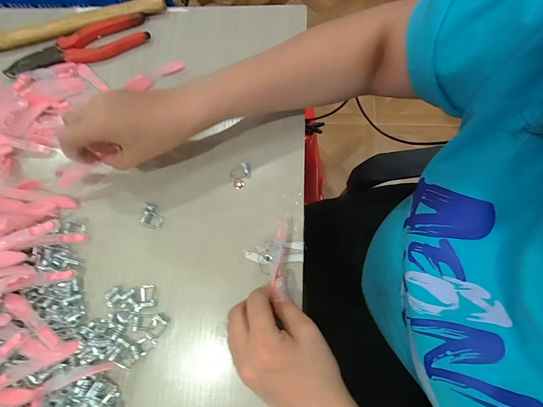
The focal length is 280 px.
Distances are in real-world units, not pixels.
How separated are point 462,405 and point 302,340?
0.12 meters

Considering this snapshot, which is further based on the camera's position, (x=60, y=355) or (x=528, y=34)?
(x=60, y=355)

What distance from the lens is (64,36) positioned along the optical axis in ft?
1.28

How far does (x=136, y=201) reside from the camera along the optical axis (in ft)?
1.08

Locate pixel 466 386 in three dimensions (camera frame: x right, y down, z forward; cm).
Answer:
(13.1, 12.3, 18.3)

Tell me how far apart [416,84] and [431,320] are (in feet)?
0.68

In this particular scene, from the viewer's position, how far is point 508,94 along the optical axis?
0.589ft

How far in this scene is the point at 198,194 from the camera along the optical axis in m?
0.32

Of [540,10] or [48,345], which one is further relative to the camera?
[48,345]

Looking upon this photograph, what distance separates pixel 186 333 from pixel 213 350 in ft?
0.11

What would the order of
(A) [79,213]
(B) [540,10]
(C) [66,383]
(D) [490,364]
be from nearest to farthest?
1. (B) [540,10]
2. (D) [490,364]
3. (C) [66,383]
4. (A) [79,213]

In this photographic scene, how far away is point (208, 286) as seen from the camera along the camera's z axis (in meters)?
0.30

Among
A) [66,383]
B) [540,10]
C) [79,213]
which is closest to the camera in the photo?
[540,10]

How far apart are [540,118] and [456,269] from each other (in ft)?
0.39

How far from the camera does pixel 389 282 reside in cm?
35.6

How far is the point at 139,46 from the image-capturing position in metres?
0.39

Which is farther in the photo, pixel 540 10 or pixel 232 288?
pixel 232 288

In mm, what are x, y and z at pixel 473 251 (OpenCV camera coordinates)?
(154, 37, 207)

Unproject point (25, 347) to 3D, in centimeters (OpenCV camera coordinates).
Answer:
(-22.3, 13.1, 26.4)

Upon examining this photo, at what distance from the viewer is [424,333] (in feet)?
0.71

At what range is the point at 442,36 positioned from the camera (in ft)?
0.67

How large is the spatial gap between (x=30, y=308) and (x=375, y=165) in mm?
461

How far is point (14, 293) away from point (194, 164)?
218 mm
